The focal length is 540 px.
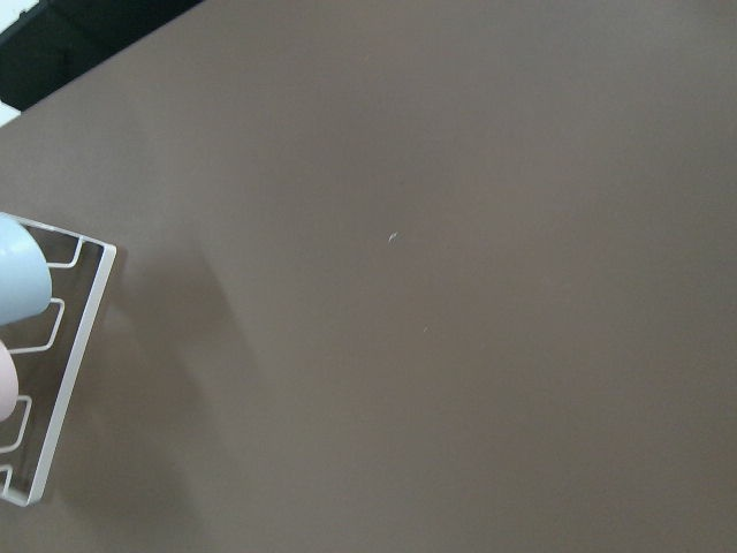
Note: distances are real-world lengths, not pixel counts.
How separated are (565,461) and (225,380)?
260mm

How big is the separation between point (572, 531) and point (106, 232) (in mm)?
432

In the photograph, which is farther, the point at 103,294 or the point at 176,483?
the point at 103,294

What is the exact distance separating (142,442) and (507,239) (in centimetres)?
32.9

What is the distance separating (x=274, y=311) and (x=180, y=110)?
0.20 m

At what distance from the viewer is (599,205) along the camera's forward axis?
1.268 feet

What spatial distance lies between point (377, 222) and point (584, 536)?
0.868ft

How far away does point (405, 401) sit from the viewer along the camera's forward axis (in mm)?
396

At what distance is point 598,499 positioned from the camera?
36.4 centimetres

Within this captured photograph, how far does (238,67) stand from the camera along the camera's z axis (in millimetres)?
455

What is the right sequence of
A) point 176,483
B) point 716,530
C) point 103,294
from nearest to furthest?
point 716,530 → point 176,483 → point 103,294

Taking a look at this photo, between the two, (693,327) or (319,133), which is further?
(319,133)

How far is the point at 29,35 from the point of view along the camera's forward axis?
1.496 feet

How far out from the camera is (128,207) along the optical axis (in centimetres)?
45.9

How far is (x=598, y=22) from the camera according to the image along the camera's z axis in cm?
40.3

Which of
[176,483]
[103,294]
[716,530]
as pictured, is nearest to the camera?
[716,530]

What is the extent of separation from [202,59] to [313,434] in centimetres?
33.0

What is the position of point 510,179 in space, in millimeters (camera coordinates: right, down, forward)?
(106, -75, 401)

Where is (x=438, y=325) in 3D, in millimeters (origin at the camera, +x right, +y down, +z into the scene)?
(51, 34, 398)

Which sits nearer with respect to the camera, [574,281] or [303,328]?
[574,281]

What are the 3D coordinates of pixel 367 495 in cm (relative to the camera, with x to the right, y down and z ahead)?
(-0.1, 15.9, 39.3)

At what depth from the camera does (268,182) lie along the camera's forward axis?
1.434ft

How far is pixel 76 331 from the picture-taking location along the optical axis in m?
0.45
